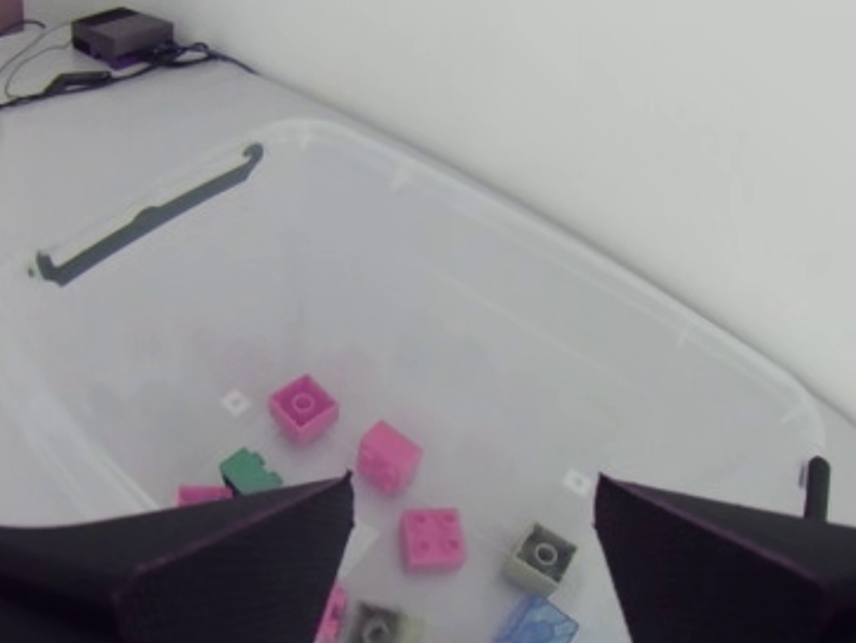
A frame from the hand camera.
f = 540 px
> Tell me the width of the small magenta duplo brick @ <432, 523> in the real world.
0.034 m
